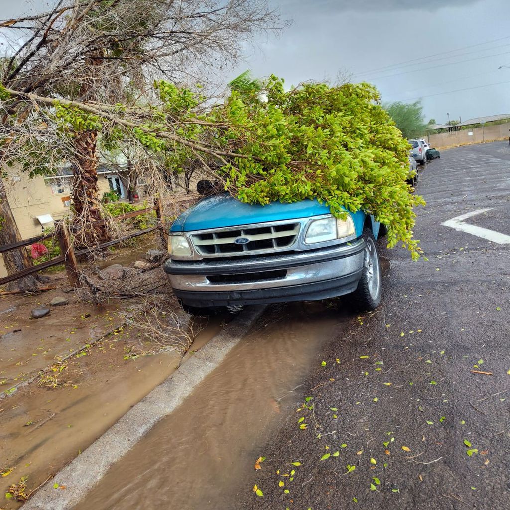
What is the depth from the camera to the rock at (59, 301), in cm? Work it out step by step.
Opposite edges: (49, 303), (68, 300)
Actual size across the view ≈ 28.3 cm
Size in pixels = √((68 - 49)² + (303 - 300)²) = 19 px
Focal length ≈ 400 px
Depth = focal length × actual size / size in pixels = 400 × 28.3 / 19 = 595.8 cm
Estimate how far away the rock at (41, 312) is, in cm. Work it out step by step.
Opposite edges: (30, 314), (50, 310)
Actual size across the view ≈ 29.3 cm
Size in pixels = √((50 - 30)² + (314 - 310)²) = 20 px
Depth = focal length × actual size / size in pixels = 400 × 29.3 / 20 = 586.0 cm
